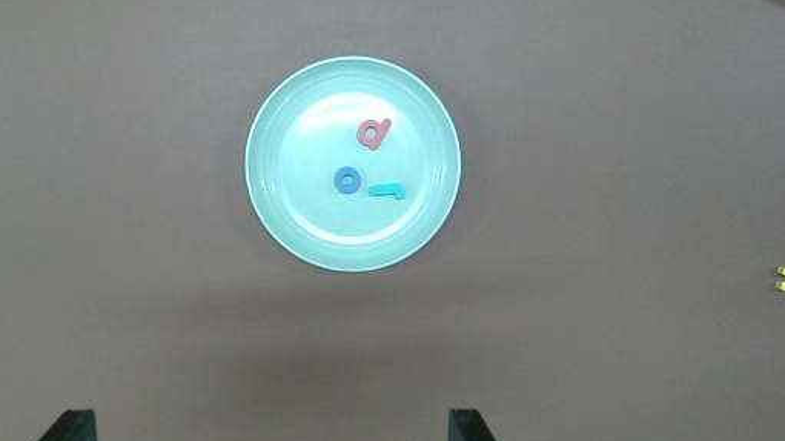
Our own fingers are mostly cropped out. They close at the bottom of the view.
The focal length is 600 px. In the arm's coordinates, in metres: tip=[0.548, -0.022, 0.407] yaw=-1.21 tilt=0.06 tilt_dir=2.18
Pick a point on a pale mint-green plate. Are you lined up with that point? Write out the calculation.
Pale mint-green plate: pixel (343, 220)
Going straight down, the gripper lands at: (324, 218)
Offset right in the picture ≈ 0.018 m
Offset up in the picture ≈ -0.001 m
Picture right, in the arm's axes = (cos(yaw), sin(yaw)) = (cos(-1.21), sin(-1.21)) = (0.353, -0.936)
Picture up, in the arm's axes = (-sin(yaw), cos(yaw)) = (0.936, 0.353)
Move = offset right × picture right + offset up × picture up = 0.018 × (0.353, -0.936) + (-0.001) × (0.936, 0.353) = (0.005, -0.017) m
New position = tip + move = (0.548, -0.022) + (0.005, -0.017) = (0.553, -0.039) m
Length of the move = √(0.005² + (-0.017)²) = 0.018 m
Lined up (within 0.02 m)? 0.018 < 0.02, so yes
